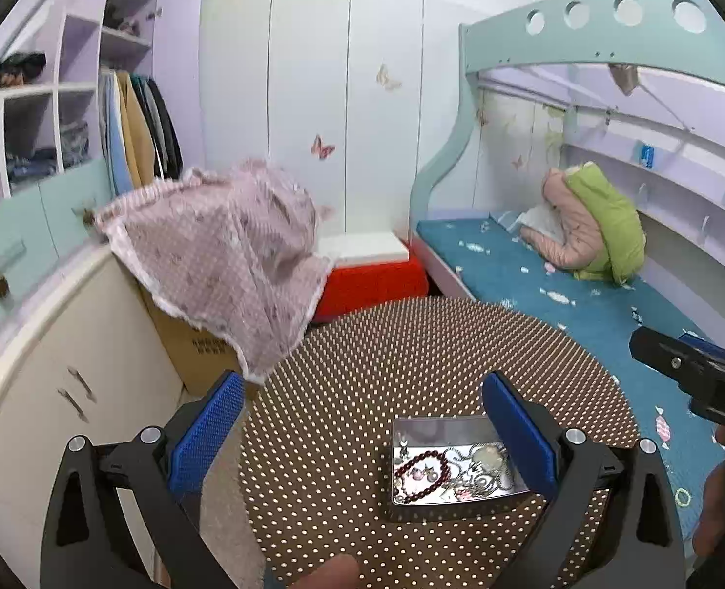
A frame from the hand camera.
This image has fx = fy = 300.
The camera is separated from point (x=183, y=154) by 115.7 cm.
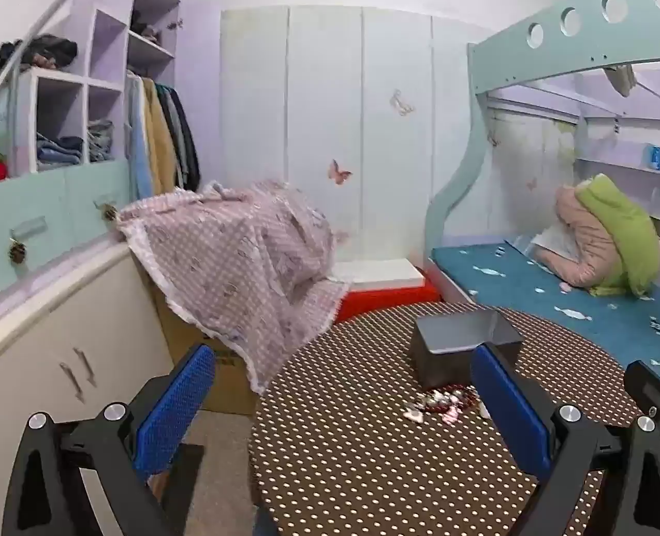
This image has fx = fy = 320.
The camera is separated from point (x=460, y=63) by 140.6 cm.
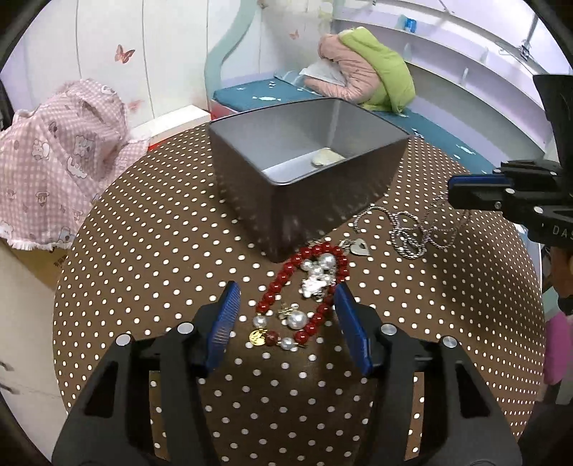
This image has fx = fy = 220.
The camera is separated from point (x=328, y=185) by 11.9 cm.
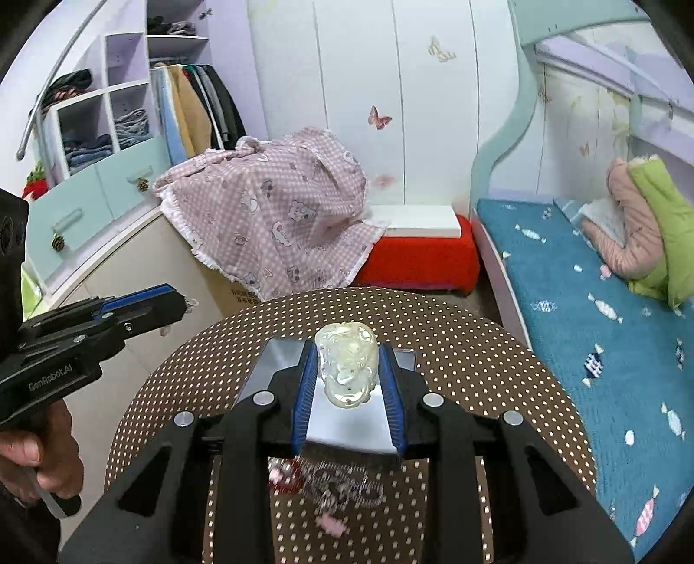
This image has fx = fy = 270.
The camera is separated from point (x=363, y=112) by 117.0 cm.
